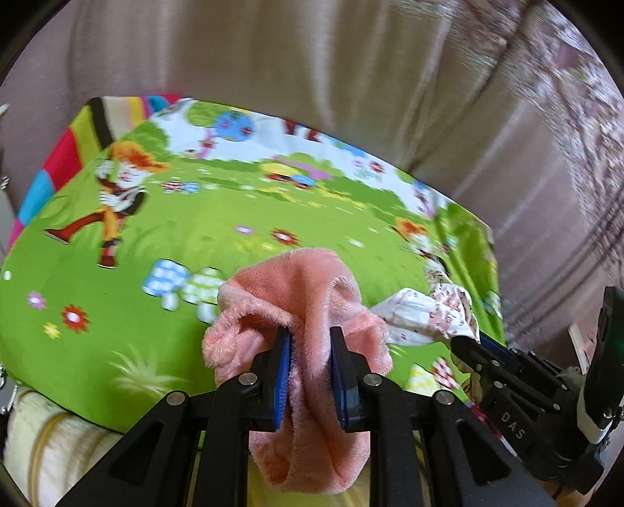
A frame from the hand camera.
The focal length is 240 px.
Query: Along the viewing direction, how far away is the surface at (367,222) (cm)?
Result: It's 46.4cm away.
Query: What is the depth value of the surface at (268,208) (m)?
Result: Its depth is about 0.372m.
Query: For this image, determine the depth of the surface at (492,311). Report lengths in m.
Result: Roughly 0.418m.
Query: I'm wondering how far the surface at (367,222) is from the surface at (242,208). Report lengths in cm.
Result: That's roughly 24.8cm.
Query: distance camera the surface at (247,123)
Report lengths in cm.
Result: About 49.5cm.
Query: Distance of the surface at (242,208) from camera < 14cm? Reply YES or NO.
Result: NO
